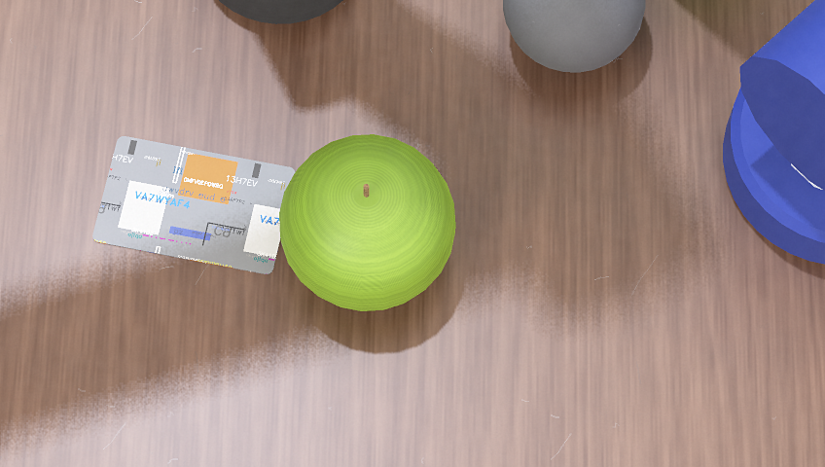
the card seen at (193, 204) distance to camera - 109 cm
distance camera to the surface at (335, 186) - 102 cm
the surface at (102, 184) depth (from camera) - 109 cm
